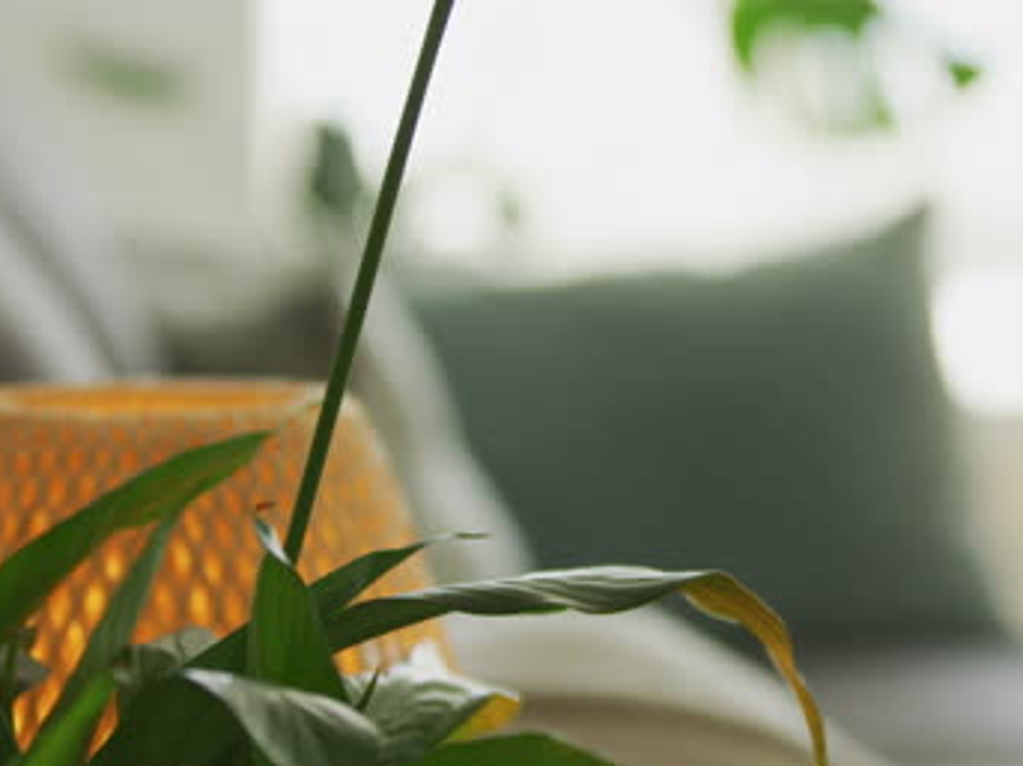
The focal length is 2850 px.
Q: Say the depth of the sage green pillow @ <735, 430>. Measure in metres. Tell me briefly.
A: 2.17 m, roughly.
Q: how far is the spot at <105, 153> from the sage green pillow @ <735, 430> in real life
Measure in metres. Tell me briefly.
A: About 0.84 m.
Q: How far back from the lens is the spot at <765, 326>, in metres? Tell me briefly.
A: I'd say 2.22 m.
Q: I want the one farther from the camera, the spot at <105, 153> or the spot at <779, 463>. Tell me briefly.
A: Looks like the spot at <105, 153>.
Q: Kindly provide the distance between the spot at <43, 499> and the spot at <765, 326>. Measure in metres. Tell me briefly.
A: Somewhere around 1.30 m.
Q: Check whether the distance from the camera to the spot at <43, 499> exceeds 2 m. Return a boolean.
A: False
